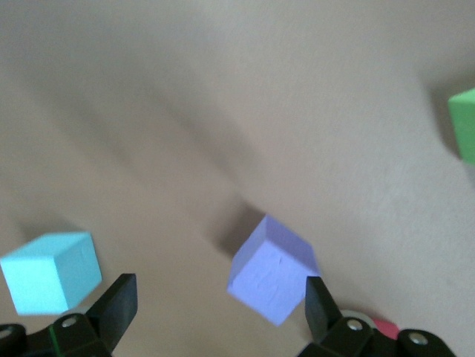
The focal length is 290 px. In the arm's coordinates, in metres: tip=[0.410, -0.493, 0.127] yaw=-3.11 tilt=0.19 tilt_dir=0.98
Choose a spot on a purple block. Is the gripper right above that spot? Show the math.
Purple block: pixel (273, 269)
Going straight down, the gripper lands at: (244, 210)
Gap right in the image ≈ 0.030 m
Gap up in the image ≈ -0.032 m
Image right, in the arm's axes = (cos(yaw), sin(yaw)) = (cos(-3.11), sin(-3.11)) = (-1.000, -0.032)
Image up, in the arm's axes = (-sin(yaw), cos(yaw)) = (0.032, -1.000)
Move = gap right × image right + gap up × image up = 0.030 × (-1.000, -0.032) + (-0.032) × (0.032, -1.000) = (-0.031, 0.031) m
Target = tip + move = (0.410, -0.493) + (-0.031, 0.031) = (0.379, -0.462) m
Length of the move = √((-0.031)² + 0.031²) = 0.044 m
Lined up (within 0.02 m)? 0.044 ≥ 0.02, so no
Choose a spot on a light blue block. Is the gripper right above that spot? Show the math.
Light blue block: pixel (52, 271)
Going straight down, the gripper lands at: (244, 210)
Gap right in the image ≈ -0.178 m
Gap up in the image ≈ -0.044 m
Image right, in the arm's axes = (cos(yaw), sin(yaw)) = (cos(-3.11), sin(-3.11)) = (-1.000, -0.032)
Image up, in the arm's axes = (-sin(yaw), cos(yaw)) = (0.032, -1.000)
Move = gap right × image right + gap up × image up = -0.178 × (-1.000, -0.032) + (-0.044) × (0.032, -1.000) = (0.177, 0.050) m
Target = tip + move = (0.410, -0.493) + (0.177, 0.050) = (0.587, -0.443) m
Length of the move = √(0.177² + 0.050²) = 0.184 m
Lined up (within 0.02 m)? 0.184 ≥ 0.02, so no
